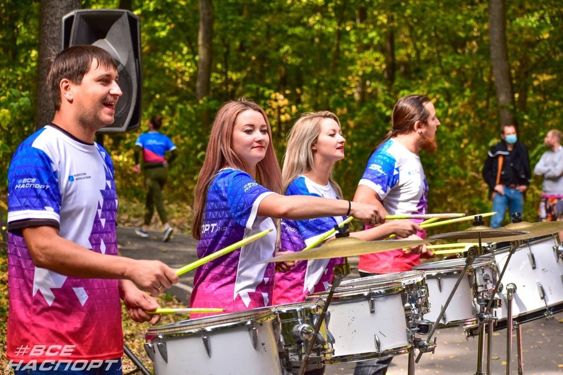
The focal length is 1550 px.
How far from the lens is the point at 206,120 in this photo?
3377cm

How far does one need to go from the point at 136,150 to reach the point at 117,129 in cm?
1606

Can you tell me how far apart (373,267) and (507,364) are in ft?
3.47

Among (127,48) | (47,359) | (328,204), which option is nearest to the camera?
(47,359)

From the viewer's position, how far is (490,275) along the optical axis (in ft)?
31.0

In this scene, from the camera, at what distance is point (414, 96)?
10601mm

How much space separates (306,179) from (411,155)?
1.24 m

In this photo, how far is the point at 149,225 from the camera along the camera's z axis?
3038cm

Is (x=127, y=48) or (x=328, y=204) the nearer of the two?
(x=328, y=204)

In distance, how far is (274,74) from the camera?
49.2 m

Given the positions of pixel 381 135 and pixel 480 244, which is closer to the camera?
pixel 480 244

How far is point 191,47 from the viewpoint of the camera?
152 ft

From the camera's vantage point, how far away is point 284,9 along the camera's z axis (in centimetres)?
4359

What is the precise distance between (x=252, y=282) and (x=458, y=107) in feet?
79.0

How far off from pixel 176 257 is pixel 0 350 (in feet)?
36.8

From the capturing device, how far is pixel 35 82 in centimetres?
2037

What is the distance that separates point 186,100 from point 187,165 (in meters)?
15.4

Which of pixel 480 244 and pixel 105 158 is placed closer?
pixel 105 158

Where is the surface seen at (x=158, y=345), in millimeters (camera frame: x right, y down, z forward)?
(-445, 572, 5605)

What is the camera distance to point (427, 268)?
8899 mm

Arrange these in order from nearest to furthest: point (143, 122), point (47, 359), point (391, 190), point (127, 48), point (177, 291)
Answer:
point (47, 359) < point (391, 190) < point (127, 48) < point (177, 291) < point (143, 122)

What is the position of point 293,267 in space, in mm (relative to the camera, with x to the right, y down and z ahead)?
(68, 443, 8595)

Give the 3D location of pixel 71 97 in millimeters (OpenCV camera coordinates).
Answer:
(-735, -317, 5422)
